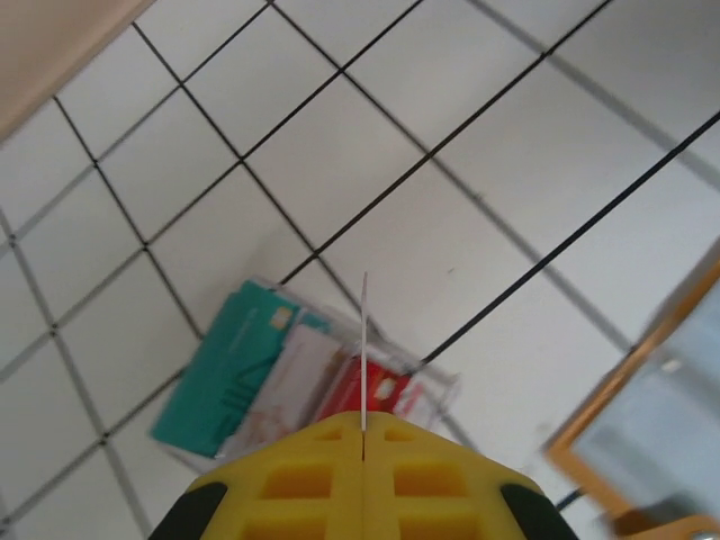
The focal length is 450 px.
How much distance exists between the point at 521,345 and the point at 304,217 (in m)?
0.161

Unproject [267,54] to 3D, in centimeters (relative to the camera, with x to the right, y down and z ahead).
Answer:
(-7.2, -17.2, 34.9)

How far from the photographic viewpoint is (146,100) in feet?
1.227

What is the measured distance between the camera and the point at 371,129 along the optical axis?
308mm

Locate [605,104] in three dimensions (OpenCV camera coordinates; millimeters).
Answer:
(151, -103, 268)

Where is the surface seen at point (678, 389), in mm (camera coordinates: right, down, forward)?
(157, 57, 215)

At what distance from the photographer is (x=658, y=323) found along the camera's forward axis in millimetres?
234

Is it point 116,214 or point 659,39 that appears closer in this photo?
point 659,39

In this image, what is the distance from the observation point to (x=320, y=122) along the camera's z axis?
12.65 inches

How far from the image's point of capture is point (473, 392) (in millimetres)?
251

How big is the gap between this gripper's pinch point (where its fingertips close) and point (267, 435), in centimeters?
14.8

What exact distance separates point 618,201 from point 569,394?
0.113 m

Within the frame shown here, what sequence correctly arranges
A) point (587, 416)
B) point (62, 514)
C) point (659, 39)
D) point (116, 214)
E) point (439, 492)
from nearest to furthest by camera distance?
point (439, 492), point (587, 416), point (659, 39), point (62, 514), point (116, 214)

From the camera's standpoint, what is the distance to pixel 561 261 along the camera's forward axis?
0.254 meters

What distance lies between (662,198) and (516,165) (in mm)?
81

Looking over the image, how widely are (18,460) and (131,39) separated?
359 millimetres

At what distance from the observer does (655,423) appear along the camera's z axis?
8.49 inches

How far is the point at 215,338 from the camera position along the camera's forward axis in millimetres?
228

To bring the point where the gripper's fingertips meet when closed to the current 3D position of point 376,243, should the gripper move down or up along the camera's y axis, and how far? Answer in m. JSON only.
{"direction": "up", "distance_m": 0.053}

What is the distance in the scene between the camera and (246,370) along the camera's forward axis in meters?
0.233

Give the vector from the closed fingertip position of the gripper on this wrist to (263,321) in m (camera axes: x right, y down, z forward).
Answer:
(-0.051, -0.009, 0.140)

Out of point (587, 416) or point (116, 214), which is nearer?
point (587, 416)

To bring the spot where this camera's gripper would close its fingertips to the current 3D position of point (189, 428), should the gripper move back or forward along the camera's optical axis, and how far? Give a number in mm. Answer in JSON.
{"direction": "forward", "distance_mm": 134}

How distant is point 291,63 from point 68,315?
26.2 cm

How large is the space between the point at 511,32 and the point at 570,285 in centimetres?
17.6

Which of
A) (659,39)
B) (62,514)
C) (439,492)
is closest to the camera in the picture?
(439,492)
